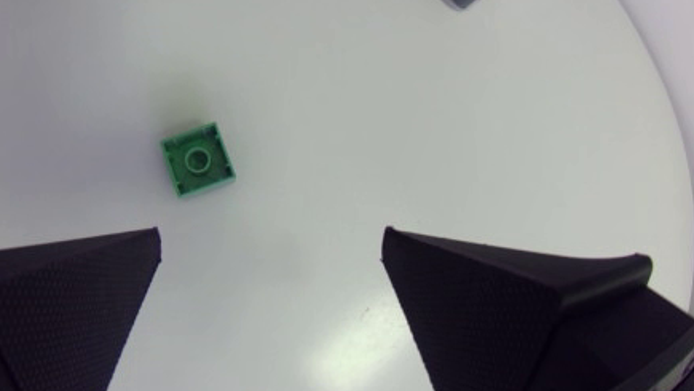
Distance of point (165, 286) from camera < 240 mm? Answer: Yep.
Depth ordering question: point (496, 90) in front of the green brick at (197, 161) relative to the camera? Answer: Nope.
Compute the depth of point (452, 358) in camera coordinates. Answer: Looks like 76 mm.
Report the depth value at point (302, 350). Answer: The depth is 203 mm.
